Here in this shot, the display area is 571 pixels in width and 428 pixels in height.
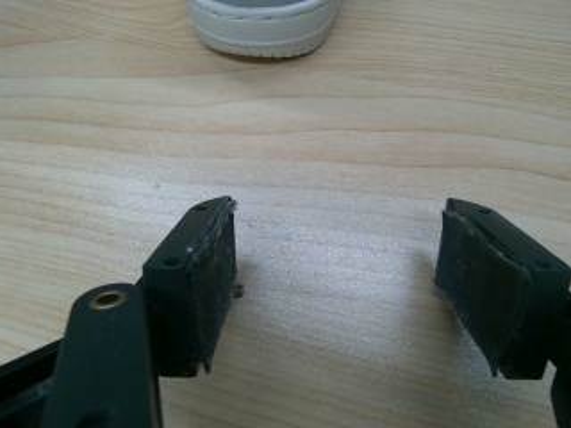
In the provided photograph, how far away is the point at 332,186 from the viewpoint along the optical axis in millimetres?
122

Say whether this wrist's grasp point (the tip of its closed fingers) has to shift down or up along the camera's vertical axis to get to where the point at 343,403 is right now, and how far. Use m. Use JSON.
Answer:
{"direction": "down", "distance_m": 0.039}

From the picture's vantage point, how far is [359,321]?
0.330 ft

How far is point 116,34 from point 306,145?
96mm

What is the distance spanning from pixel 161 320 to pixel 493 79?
0.14 m

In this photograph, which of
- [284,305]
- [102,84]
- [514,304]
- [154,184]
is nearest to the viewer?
[514,304]

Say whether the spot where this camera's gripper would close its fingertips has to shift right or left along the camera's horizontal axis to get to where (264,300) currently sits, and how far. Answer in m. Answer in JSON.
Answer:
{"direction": "left", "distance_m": 0.020}

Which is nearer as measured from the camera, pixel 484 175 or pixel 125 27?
pixel 484 175

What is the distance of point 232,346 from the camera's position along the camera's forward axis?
99 mm

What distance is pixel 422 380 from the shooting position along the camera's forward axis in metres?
0.09

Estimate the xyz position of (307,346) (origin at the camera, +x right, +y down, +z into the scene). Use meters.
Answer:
(0.006, 0.034, 0.098)

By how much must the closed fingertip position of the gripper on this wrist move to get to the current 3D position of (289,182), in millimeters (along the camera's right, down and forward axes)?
(-13, -16, 11)

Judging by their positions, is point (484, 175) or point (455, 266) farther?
point (484, 175)

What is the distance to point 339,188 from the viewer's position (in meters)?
0.12

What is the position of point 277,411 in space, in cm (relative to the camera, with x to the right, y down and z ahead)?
(-0.2, 4.7, 9.1)

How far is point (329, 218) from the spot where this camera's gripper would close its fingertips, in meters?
0.007

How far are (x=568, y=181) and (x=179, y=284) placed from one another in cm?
12.4

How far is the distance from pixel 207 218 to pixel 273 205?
4.0 cm

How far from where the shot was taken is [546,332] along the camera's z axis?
0.210 feet

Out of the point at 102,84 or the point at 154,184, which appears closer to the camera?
the point at 154,184

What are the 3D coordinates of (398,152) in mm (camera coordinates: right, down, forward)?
(38, -20, 127)

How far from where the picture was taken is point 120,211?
120 mm

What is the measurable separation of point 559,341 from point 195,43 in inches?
6.06

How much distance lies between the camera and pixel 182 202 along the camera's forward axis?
0.12m

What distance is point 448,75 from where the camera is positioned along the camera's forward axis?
14.4 cm

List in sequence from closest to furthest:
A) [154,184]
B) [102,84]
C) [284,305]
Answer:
[284,305] → [154,184] → [102,84]
